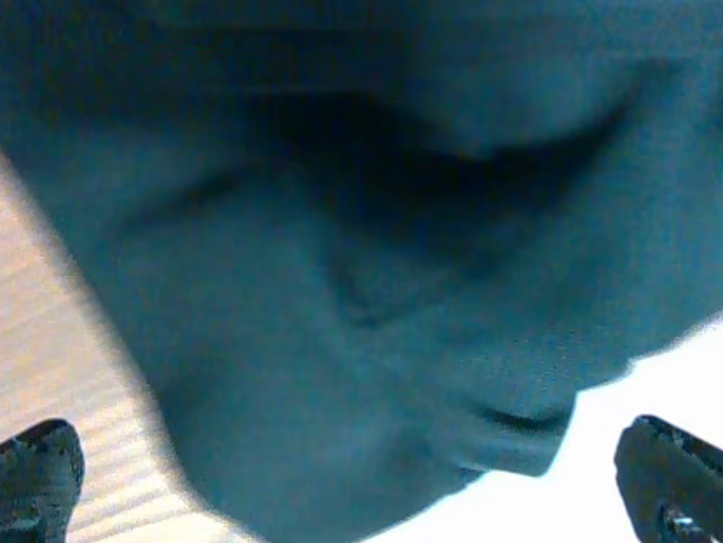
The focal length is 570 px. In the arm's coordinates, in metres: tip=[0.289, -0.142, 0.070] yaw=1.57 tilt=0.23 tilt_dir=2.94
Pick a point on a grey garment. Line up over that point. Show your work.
Grey garment: at (374, 278)
Spot straight below the gripper: (334, 302)
Error right in the picture: about 0.012 m
Error up in the picture: about 0.007 m
Picture right, in the arm's axes = (cos(yaw), sin(yaw)) = (cos(1.57), sin(1.57)) = (0.001, 1.000)
Picture up, in the arm's axes = (-sin(yaw), cos(yaw)) = (-1.000, 0.001)
Move = error right * picture right + error up * picture up = 0.012 * (0.001, 1.000) + 0.007 * (-1.000, 0.001) = (-0.007, 0.012) m
Goal = tip + move = (0.289, -0.142) + (-0.007, 0.012) = (0.282, -0.130) m
Length of the move = sqrt((-0.007)^2 + 0.012^2) = 0.014 m
Lined up to begin with (within 0.02 m)? 0.014 < 0.02, so yes
